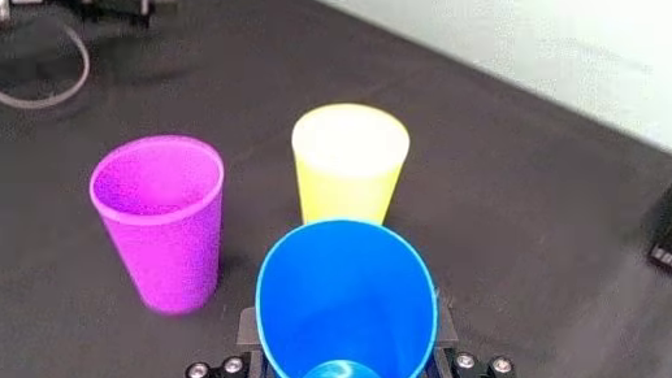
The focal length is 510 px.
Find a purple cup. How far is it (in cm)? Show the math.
Pixel: (157, 187)
Edge pixels: (148, 305), (159, 137)
Span in the image = √((159 − 148)² + (305 − 137)²) = 168 px
True span ≈ 9.3 cm
Distance = focal length × true span ÷ span in the image = 510 × 9.3 ÷ 168 = 28.2 cm
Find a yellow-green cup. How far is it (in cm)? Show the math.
Pixel: (348, 146)
Edge pixels: (295, 163), (401, 164)
Span in the image = √((401 − 295)² + (164 − 163)²) = 106 px
True span ≈ 5.6 cm
Distance = focal length × true span ÷ span in the image = 510 × 5.6 ÷ 106 = 26.9 cm
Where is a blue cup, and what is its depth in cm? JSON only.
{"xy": [346, 298], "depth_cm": 19.3}
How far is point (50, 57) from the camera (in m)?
0.513
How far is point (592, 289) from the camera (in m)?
0.311
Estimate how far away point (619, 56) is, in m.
0.672
